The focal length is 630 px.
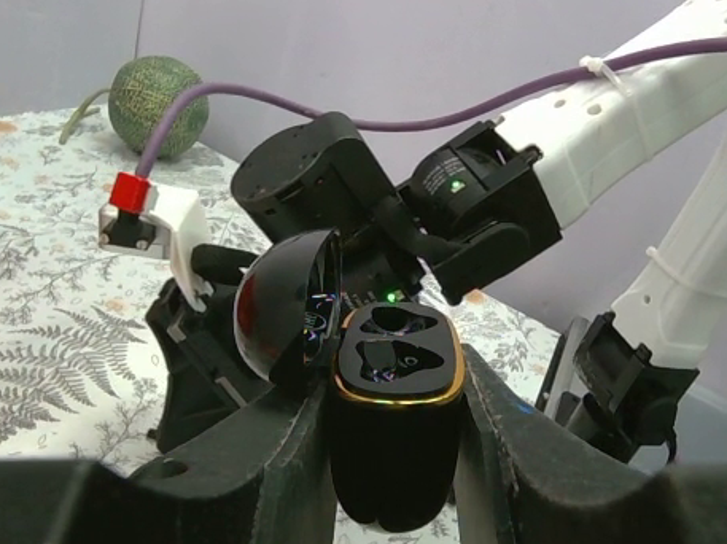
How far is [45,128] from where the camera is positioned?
78.8cm

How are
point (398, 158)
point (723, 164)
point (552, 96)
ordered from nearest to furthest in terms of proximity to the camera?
point (552, 96), point (723, 164), point (398, 158)

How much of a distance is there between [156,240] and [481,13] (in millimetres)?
545

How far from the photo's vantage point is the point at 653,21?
65.7 centimetres

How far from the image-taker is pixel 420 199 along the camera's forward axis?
0.36 m

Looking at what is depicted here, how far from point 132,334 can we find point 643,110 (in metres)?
0.41

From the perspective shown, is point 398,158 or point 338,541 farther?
point 398,158

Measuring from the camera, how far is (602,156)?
1.112ft

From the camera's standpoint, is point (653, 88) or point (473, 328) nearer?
point (653, 88)

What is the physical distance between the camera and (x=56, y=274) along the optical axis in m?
0.55

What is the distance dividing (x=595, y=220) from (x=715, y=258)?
0.35 metres

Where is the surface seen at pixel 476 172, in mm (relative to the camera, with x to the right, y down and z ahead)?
(62, -54, 340)

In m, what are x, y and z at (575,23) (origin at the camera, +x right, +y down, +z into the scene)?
(0.239, -0.281, 0.691)

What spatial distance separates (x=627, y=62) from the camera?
0.34 metres

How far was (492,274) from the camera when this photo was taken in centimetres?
33.5

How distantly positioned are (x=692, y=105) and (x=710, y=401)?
53.3 centimetres

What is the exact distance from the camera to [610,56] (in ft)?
1.13

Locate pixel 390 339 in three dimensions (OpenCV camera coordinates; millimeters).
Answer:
(6, 14, 125)

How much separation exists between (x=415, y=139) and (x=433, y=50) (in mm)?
112

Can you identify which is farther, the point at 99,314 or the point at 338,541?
the point at 99,314

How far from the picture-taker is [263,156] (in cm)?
32.4

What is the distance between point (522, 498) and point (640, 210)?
29.31 inches

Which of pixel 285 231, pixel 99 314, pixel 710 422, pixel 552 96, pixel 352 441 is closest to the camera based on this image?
pixel 352 441
